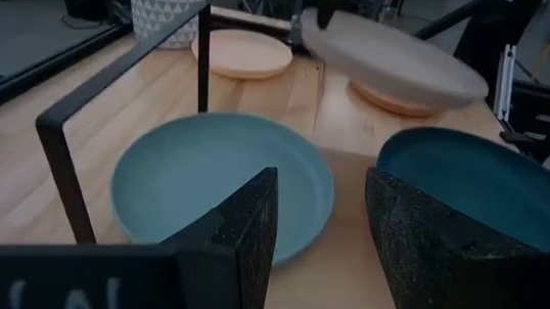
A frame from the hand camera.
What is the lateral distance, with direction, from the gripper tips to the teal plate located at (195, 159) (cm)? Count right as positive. -10.6
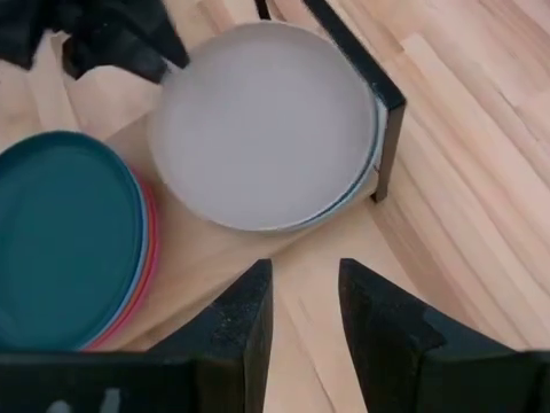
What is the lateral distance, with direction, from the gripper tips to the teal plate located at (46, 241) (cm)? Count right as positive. -22.2
